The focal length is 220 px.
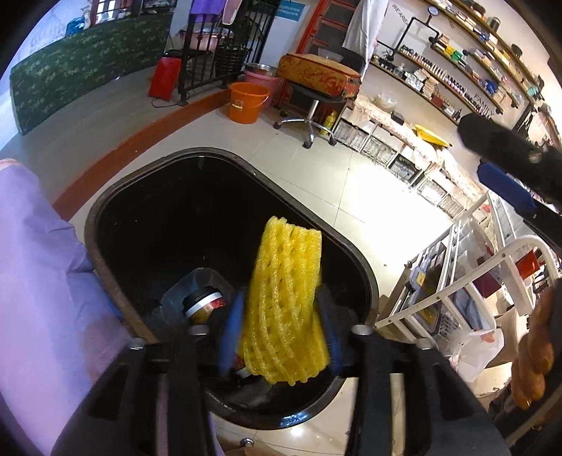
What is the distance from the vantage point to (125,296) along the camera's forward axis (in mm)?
129

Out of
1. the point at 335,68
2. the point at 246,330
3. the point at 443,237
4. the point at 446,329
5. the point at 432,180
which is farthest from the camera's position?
the point at 432,180

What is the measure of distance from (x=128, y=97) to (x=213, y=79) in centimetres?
70.8

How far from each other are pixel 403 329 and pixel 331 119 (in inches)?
61.70

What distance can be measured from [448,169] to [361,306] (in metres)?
1.828

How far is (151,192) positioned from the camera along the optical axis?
22.7 cm

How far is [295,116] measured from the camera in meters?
1.628

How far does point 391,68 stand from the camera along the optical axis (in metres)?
1.197

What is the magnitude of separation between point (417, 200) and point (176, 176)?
185.7 cm

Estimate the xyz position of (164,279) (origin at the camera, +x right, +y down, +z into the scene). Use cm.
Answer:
(-22.7, 8.3, 36.7)

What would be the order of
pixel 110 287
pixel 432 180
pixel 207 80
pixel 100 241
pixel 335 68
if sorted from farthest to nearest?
pixel 432 180 > pixel 207 80 > pixel 335 68 > pixel 100 241 > pixel 110 287

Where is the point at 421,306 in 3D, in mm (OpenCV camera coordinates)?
(462, 233, 580)

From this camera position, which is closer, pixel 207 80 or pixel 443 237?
pixel 443 237

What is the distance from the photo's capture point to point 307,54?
3.507ft

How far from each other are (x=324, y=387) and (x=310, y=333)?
0.075 m

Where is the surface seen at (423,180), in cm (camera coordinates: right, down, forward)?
(121.8, -48.3, 151.9)

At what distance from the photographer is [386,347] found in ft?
0.210

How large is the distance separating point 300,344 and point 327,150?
1.614 metres

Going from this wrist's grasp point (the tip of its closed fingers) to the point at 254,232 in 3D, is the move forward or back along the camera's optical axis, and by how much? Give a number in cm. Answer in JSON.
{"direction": "forward", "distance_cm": 17.1}

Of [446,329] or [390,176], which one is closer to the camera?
[446,329]

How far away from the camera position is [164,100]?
113.7 centimetres

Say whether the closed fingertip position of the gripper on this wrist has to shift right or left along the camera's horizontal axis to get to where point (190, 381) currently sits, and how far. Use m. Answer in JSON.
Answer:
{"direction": "left", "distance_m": 0.027}

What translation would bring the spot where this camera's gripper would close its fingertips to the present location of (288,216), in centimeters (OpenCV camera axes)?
(0.7, -5.8, 11.8)

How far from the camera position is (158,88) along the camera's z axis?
108.6 cm

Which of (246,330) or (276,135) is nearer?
(246,330)

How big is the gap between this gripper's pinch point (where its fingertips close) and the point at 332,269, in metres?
0.130

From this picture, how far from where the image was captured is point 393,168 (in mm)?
1620
